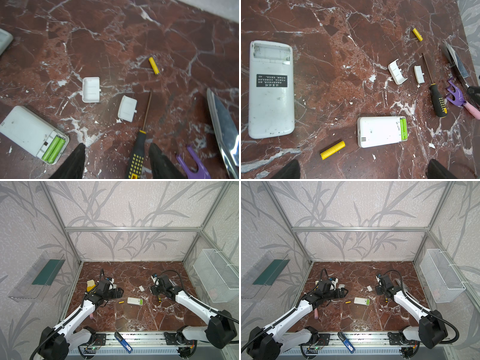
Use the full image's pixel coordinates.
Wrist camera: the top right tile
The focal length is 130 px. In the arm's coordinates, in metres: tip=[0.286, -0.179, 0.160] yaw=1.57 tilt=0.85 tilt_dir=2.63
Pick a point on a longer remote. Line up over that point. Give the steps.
Longer remote: at (271, 90)
Going straight down, the gripper lands at: (318, 146)
Error right in the image ≈ -0.076 m
Error up in the image ≈ 0.078 m
Image right, in the arm's axes = (cos(yaw), sin(yaw)) = (cos(1.57), sin(1.57)) = (0.001, 1.000)
Image up, in the arm's axes = (-sin(yaw), cos(yaw)) = (-1.000, 0.001)
Move = error right * image right + error up * image up = -0.076 * (0.001, 1.000) + 0.078 * (-1.000, 0.001) = (-0.078, -0.076) m
Goal = tip + move = (0.286, -0.179) + (-0.078, -0.076) = (0.208, -0.255) m
Length of the move = sqrt((-0.078)^2 + (-0.076)^2) = 0.109 m
Already lined up (within 0.02 m)? 0.109 >= 0.02, so no
